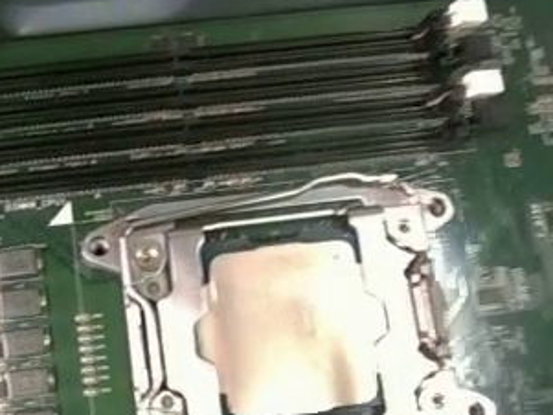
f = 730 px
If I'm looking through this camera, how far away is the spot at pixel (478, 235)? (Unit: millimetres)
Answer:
The spot at pixel (478, 235) sits about 213 millimetres away.
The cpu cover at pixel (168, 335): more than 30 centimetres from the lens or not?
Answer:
No
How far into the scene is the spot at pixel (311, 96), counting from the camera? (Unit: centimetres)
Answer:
It's 21.2 centimetres away.
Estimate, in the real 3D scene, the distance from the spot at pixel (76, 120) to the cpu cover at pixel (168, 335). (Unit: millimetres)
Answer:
The distance is about 64 millimetres.
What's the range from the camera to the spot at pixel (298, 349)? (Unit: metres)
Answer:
Roughly 0.188 metres from the viewpoint.
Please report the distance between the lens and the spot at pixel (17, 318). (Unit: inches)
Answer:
Roughly 7.2 inches.
